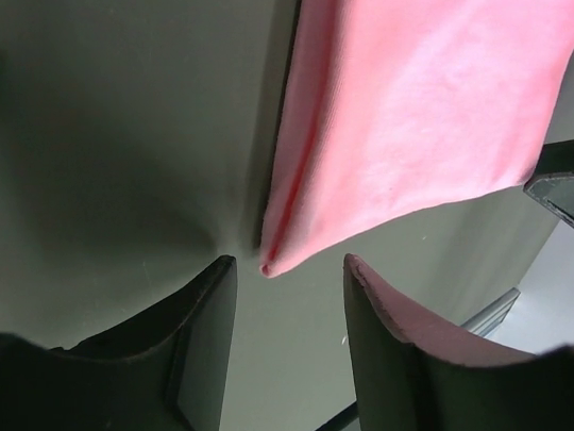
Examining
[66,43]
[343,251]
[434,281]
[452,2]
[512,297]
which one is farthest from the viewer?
[512,297]

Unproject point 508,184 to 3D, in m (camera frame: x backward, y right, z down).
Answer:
(-0.247, 0.133, -0.018)

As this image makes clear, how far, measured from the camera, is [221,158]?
0.131 metres

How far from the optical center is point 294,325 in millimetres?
227

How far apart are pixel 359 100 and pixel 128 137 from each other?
77 mm

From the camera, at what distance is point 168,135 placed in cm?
11.4

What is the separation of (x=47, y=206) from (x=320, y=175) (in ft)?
0.274

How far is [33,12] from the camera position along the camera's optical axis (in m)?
0.080

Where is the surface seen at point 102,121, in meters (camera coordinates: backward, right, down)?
(-0.100, -0.045, -0.023)

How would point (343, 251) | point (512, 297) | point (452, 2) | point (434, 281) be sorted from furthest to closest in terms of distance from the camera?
1. point (512, 297)
2. point (434, 281)
3. point (343, 251)
4. point (452, 2)

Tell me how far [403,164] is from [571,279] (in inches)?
27.67

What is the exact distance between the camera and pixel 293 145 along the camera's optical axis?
0.461 feet

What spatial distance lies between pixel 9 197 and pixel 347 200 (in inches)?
4.48

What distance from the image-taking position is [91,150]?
102 millimetres

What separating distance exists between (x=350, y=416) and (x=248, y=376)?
0.246 metres

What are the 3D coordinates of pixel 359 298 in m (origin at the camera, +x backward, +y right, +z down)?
(-0.111, 0.019, 0.022)

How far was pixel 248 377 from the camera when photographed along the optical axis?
0.222 metres

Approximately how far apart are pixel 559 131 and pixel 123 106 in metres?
0.407

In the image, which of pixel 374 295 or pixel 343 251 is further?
pixel 343 251

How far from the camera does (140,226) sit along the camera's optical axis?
0.124 metres

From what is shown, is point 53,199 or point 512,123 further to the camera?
point 512,123

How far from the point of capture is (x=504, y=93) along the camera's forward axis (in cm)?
20.6

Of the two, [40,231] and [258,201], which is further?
[258,201]
